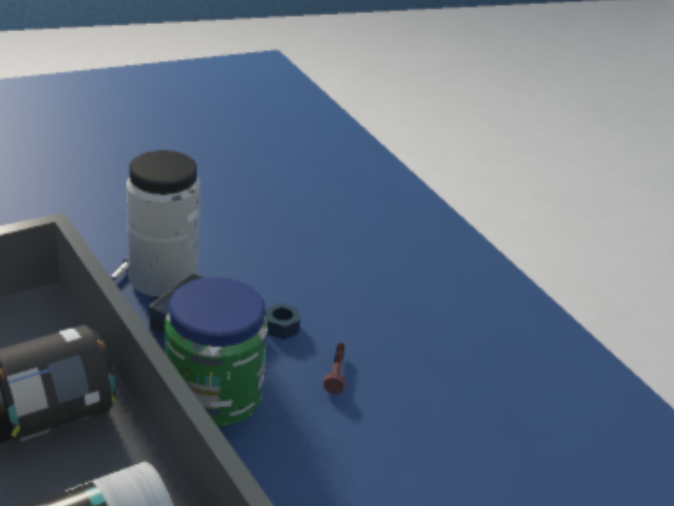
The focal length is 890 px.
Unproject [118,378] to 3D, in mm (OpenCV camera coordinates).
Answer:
(-195, 112, 777)

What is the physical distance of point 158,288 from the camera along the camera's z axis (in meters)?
0.871

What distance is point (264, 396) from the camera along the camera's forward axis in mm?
785

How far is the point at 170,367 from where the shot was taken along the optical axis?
0.691 m

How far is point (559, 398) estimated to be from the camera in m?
0.830

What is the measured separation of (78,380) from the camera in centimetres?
68.4

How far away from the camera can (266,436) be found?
2.446ft

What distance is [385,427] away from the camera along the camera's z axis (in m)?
0.772

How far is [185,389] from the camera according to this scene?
2.207ft
